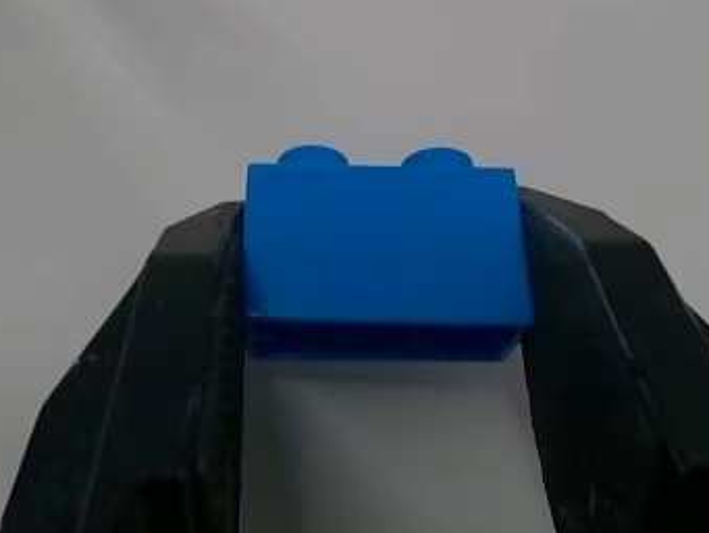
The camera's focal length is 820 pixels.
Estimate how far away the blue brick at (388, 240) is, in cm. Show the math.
True size ≈ 2.1 cm
Edges: (388, 165), (388, 359)
Size in the image = 359 − 165 = 194 px
Distance from the camera = focal length × true size / size in the image = 820 × 2.1 / 194 = 8.9 cm
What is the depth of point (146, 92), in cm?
12.8
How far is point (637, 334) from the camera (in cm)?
6.7
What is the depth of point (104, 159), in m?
0.12
